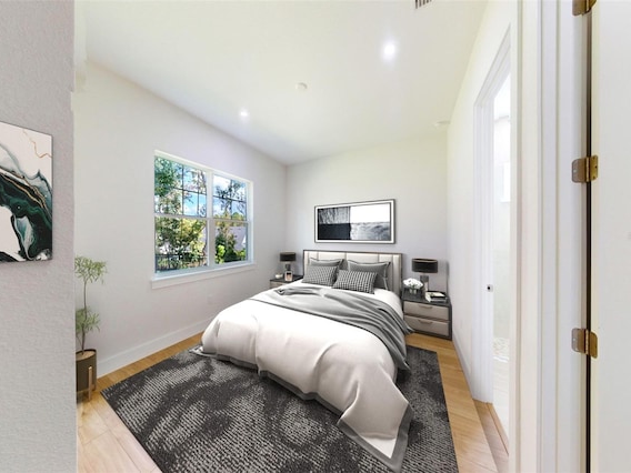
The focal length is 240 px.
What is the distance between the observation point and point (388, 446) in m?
1.41

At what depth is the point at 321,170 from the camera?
4158 millimetres

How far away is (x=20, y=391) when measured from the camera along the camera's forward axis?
15.1 inches

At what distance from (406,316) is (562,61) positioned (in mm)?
2760

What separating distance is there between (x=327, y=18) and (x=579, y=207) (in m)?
1.74

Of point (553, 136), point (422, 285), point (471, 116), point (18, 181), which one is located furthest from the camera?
point (422, 285)

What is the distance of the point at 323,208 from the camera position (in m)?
4.10

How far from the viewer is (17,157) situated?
1.29 feet

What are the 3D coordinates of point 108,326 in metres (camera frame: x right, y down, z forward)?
(-1.91, 0.83, 2.15)

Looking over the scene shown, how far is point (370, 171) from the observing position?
374cm

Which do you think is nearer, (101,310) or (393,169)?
(101,310)

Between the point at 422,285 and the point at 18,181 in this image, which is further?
the point at 422,285

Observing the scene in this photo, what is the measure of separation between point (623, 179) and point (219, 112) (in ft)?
10.2

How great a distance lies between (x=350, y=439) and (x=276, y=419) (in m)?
0.50

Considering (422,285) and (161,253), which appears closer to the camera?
(161,253)

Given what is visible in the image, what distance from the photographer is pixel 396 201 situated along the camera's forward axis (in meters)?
3.56

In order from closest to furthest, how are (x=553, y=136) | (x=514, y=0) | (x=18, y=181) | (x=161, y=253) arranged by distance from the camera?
(x=18, y=181)
(x=553, y=136)
(x=514, y=0)
(x=161, y=253)

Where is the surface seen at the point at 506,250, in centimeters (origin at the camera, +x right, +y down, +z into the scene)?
(208, 15, 264)

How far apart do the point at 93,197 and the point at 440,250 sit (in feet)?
12.8

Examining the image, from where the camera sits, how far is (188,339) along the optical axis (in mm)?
2767

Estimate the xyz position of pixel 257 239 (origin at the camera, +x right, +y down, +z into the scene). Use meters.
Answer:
(-0.97, 0.04, 3.89)

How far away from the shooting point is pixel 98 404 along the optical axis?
171cm

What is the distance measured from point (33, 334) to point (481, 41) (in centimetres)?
252
